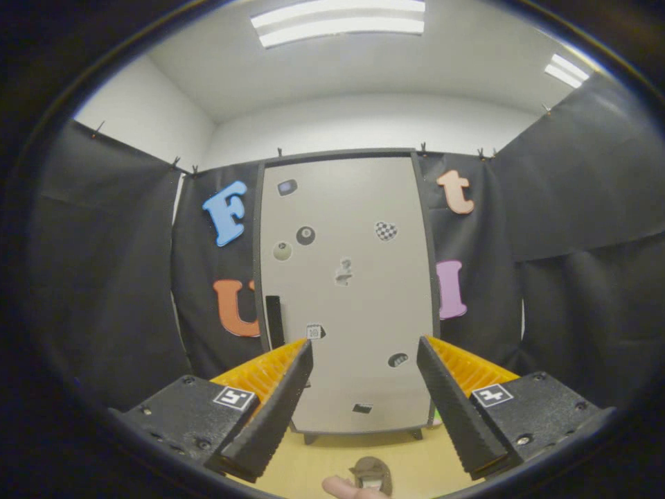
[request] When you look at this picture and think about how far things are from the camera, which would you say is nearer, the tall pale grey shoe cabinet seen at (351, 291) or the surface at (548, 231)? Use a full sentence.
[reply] In the comparison between the tall pale grey shoe cabinet seen at (351, 291) and the surface at (548, 231), the closer to the camera is the tall pale grey shoe cabinet seen at (351, 291).
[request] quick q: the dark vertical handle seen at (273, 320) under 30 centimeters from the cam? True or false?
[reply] False
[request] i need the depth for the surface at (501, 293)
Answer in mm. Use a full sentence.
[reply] The z-distance from the camera to the surface at (501, 293) is 891 millimeters.
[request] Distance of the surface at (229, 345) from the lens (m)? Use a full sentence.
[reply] The surface at (229, 345) sits 0.911 meters from the camera.
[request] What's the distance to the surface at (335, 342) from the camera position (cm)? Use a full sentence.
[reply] Measured from the camera, the surface at (335, 342) is 42.5 centimeters away.
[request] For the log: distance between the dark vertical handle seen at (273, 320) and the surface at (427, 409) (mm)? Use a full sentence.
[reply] The 3D distance between the dark vertical handle seen at (273, 320) and the surface at (427, 409) comes to 444 millimeters.
